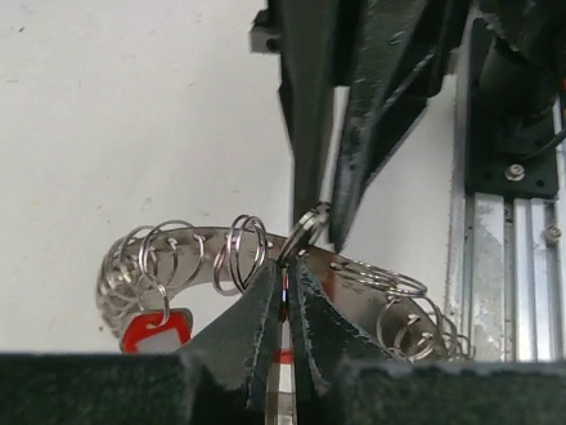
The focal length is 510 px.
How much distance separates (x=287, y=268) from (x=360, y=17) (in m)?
0.071

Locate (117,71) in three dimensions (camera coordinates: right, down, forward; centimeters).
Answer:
(-15.8, -13.5, 48.1)

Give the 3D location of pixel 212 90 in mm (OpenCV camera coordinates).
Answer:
(-64, -111, 462)

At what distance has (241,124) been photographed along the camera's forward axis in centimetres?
44.0

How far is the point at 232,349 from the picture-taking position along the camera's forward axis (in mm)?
82

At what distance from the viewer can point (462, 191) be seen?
0.399 m

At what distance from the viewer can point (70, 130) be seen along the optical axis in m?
0.447

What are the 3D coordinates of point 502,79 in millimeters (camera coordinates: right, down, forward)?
(171, -104, 389)

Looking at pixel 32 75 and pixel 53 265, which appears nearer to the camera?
pixel 53 265

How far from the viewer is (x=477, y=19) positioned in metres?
0.475

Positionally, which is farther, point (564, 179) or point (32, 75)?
point (32, 75)

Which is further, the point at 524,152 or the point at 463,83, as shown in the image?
the point at 463,83

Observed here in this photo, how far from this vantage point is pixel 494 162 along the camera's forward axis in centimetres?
39.9

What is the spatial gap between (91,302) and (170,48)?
0.857 feet

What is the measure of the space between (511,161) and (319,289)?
33.6 centimetres

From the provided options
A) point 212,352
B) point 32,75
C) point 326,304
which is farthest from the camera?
point 32,75

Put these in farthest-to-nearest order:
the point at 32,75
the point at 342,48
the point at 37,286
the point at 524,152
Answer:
the point at 32,75
the point at 524,152
the point at 37,286
the point at 342,48

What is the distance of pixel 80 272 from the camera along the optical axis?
1.233 feet

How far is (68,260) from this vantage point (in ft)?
1.251

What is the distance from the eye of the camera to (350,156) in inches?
5.37

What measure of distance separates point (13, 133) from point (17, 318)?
0.178m

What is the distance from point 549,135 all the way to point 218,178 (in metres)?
0.274

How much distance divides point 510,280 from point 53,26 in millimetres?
495
